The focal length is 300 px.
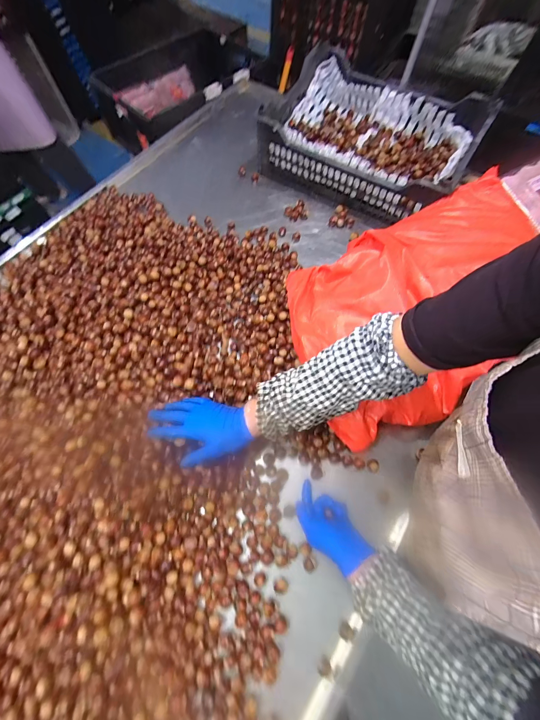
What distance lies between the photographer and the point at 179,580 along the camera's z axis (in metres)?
0.483

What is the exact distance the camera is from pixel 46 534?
1.524 ft

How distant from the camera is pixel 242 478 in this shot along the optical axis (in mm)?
546

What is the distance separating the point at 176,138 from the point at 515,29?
208.4cm

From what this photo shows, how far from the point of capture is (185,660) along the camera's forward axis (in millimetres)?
437

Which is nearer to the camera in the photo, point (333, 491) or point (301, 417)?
point (301, 417)

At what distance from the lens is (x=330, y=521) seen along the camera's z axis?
497 millimetres

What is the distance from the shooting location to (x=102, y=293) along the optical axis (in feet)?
2.189

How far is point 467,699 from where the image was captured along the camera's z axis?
0.966ft

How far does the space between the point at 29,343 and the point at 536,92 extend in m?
1.621

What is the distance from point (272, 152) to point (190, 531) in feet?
2.950

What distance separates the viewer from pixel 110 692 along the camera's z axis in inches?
16.32

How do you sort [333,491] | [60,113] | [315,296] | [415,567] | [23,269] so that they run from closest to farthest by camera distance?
[415,567] → [333,491] → [315,296] → [23,269] → [60,113]

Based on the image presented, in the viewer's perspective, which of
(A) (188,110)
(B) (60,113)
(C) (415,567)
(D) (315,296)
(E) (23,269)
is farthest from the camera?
(B) (60,113)

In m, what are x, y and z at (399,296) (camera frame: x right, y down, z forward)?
(0.240, -0.118, 0.549)

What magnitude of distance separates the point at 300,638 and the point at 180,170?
1.151m

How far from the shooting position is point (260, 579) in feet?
1.582

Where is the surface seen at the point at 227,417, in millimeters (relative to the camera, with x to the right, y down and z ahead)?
(-75, 102, 523)

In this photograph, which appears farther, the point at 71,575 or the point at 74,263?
the point at 74,263

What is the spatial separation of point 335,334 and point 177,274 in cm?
39.2

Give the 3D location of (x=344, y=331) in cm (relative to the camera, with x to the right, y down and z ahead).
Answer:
(14.3, -5.5, 57.0)

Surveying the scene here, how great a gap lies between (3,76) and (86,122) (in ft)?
2.072

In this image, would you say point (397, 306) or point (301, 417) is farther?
point (397, 306)
